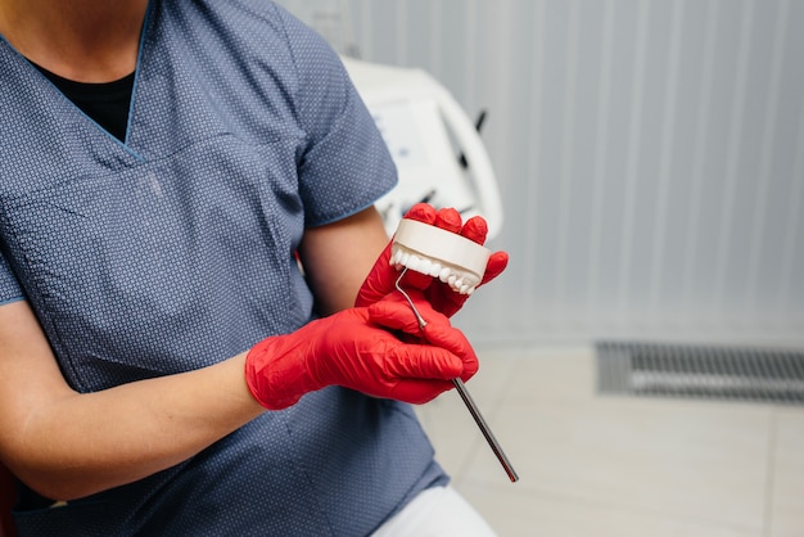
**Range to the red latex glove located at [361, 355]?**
935 mm

